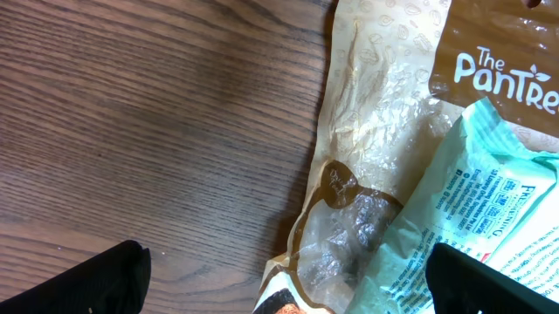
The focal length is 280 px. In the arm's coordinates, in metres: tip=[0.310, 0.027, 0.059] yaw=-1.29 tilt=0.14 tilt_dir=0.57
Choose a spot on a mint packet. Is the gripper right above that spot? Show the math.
Mint packet: pixel (487, 181)
Where the gripper would land: (283, 179)
Offset right in the picture ≈ 0.066 m
Offset up in the picture ≈ 0.028 m
Picture right, in the arm's axes = (cos(yaw), sin(yaw)) = (cos(-1.29), sin(-1.29)) = (0.277, -0.961)
Picture up, in the arm's axes = (-sin(yaw), cos(yaw)) = (0.961, 0.277)
Move = offset right * picture right + offset up * picture up = 0.066 * (0.277, -0.961) + 0.028 * (0.961, 0.277) = (0.045, -0.056) m
New position = tip + move = (0.310, 0.027) + (0.045, -0.056) = (0.355, -0.029) m
Length of the move = sqrt(0.045^2 + (-0.056)^2) = 0.072 m
Lined up (within 0.02 m)? 0.072 >= 0.02, so no
